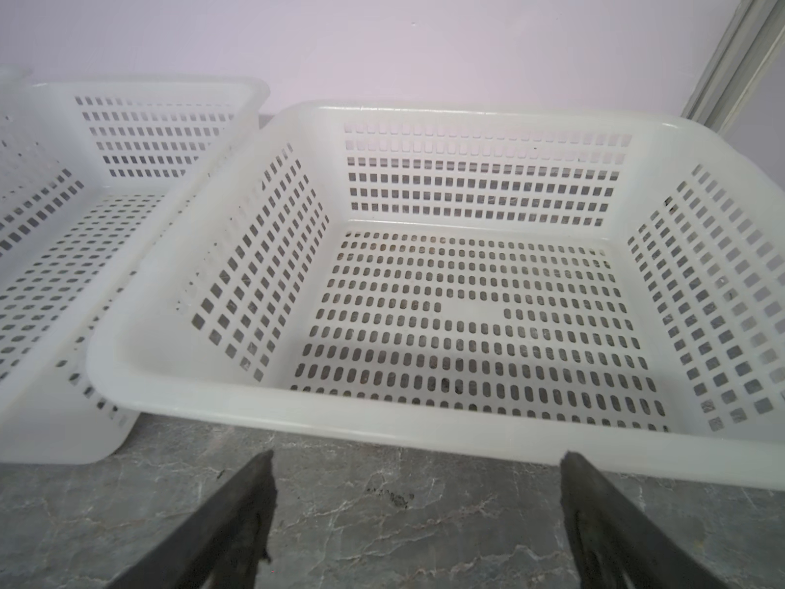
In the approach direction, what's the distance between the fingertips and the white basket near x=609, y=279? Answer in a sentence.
Along where the gripper points, the separation between its tips and the white basket near x=609, y=279 is 0.195 meters.
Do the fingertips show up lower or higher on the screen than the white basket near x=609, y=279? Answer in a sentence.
In the picture, the fingertips appear lower than the white basket near x=609, y=279.
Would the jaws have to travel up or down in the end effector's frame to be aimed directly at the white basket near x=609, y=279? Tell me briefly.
It's down.
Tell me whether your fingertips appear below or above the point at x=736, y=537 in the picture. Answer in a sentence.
In the picture, the fingertips are above the point at x=736, y=537.
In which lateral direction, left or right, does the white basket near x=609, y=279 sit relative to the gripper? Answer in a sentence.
Horizontally, the white basket near x=609, y=279 is offset from the gripper to the right.
